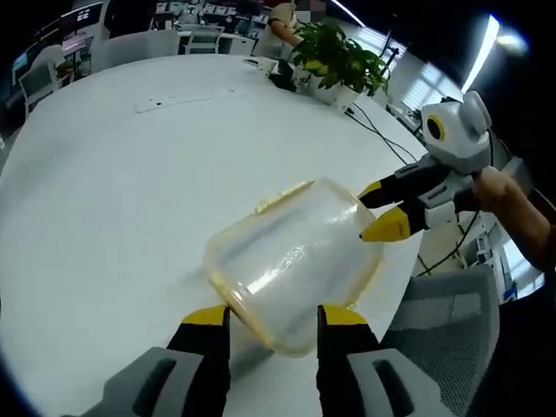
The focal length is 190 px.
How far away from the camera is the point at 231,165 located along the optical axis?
27.9 centimetres

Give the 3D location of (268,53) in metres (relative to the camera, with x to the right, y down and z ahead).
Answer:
(-0.066, -1.198, 1.133)

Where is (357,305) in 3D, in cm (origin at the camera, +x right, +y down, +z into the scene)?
(10.5, 12.5, 21.5)

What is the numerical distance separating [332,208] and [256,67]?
0.87 metres

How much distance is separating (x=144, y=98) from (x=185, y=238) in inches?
15.48

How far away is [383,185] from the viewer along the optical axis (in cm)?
20.4

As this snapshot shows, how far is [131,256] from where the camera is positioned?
0.15m

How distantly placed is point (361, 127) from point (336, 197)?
60.9cm

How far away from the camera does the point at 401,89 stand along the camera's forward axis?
336.6 cm

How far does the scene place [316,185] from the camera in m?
0.19

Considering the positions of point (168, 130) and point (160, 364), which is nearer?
point (160, 364)

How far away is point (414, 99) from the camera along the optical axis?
3236mm

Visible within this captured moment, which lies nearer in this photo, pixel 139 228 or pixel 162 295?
pixel 162 295

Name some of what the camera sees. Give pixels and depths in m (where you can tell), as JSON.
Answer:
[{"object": "yellow-rimmed lid", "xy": [237, 302], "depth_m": 0.109}, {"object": "plant", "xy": [338, 65], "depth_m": 0.505}, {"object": "white desk", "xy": [105, 202]}]

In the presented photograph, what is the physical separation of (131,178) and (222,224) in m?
0.15

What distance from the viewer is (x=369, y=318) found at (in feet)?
0.68

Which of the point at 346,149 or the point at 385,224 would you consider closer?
the point at 385,224

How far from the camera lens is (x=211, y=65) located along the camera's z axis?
58.5cm
